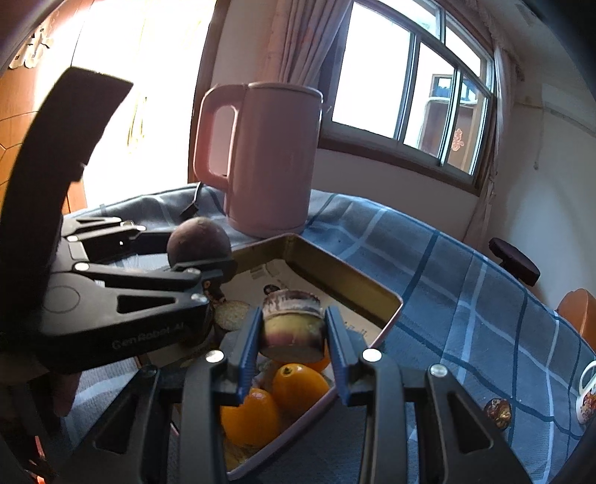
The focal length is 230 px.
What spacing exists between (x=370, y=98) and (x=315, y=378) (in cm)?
141.2

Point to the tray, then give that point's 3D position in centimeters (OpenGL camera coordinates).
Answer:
(335, 275), at (4.7, -2.2, -23.7)

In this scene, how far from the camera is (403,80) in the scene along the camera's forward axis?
99.7 cm

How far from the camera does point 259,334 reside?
104mm

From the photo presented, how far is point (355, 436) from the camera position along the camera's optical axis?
4.64 inches

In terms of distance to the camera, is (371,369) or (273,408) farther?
(273,408)

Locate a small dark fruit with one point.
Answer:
(497, 408)

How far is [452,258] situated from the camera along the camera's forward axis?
29.4 centimetres

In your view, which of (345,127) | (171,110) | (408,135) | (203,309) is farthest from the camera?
(408,135)

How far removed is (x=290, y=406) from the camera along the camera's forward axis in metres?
0.110

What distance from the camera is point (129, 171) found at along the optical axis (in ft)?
2.909

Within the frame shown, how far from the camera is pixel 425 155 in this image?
1327 millimetres

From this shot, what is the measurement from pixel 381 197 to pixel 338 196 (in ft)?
3.396

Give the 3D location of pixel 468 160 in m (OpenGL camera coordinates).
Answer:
(1.688, 0.898, -1.544)

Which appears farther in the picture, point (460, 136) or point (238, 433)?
point (460, 136)

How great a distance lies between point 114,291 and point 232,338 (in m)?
0.055

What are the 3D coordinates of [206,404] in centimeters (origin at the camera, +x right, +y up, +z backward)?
(-2.5, -4.4, -5.2)

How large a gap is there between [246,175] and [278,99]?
0.387 ft

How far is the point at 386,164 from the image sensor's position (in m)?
1.189
